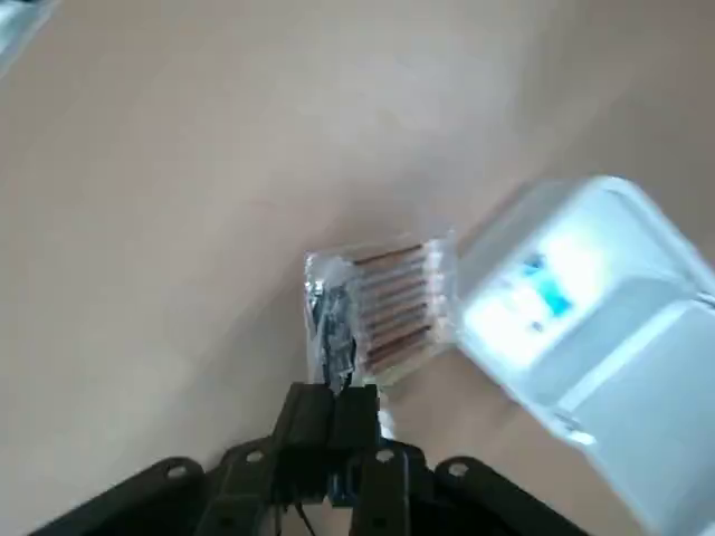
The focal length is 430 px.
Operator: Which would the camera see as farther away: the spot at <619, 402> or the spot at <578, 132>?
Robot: spot at <578, 132>
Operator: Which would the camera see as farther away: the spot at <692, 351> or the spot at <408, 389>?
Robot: spot at <408, 389>
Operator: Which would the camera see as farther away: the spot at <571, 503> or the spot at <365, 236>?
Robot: spot at <571, 503>
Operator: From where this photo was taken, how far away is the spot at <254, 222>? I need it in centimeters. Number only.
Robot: 38.7
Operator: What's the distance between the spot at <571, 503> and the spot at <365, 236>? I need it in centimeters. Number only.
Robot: 35.5
